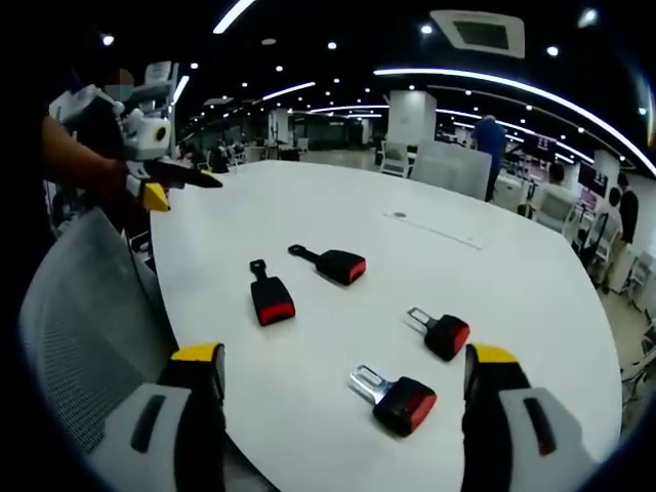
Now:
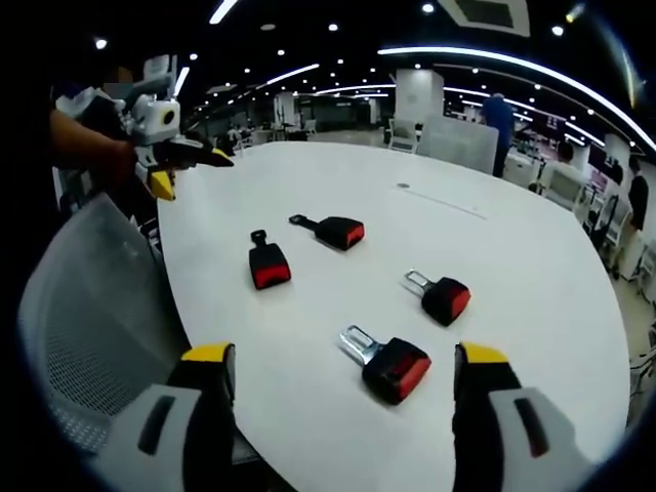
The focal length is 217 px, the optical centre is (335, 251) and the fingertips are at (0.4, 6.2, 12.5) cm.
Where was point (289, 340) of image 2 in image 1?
[299, 379]
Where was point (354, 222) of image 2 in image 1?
[356, 257]
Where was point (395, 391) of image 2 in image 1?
[405, 425]
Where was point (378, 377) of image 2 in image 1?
[389, 414]
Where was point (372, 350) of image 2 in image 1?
[382, 388]
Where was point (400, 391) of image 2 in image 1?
[410, 425]
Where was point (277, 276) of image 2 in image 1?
[281, 312]
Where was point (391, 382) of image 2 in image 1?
[401, 418]
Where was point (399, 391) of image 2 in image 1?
[409, 425]
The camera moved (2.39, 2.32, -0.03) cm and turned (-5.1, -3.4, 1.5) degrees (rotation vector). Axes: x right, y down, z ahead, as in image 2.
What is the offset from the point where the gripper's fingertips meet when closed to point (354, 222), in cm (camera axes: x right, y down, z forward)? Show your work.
Match in image 1: (356, 257)
Lens distortion: small
Without the rotation = (356, 257) rotated by (5.1, 3.4, -1.5) degrees = (369, 237)
Parallax in x = 369 - 354 = 15 px
Pixels from centre = 369 - 335 = 34 px
Depth = (focal length × move right - pixels from centre × move ahead) / parallax = (217 × 2.39 - 34 × (-0.03)) / 15 = (518.63 - (-1.02)) / 15 = 519.65 / 15 = 34.6 cm
Right of the camera = (x - centre x) × depth / focal length = (354 - 335) × 34.6 / 217 = 3.0 cm
Down from the camera = (y - centre y) × depth / focal length = (222 - 251) × 34.6 / 217 = -4.6 cm
From the fingertips = (right, down, depth) - fingertips = (3.0, -4.6, 34.6) - (0.4, 6.2, 12.5) = (2.6, -10.8, 22.1) cm
Is that point where the fingertips would close? no
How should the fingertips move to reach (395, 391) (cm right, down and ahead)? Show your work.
Match in image 1: (405, 425)
Lens distortion: too large to triangulate
Depth by eye ≈ 13.8 cm
Right of the camera ≈ 4.6 cm
Down from the camera ≈ 10.8 cm
From the fingertips = (right, down, depth) - fingertips = (4.6, 10.8, 13.8) - (0.4, 6.2, 12.5) = (4.2, 4.6, 1.3) cm
Is that point where the fingertips would close? no
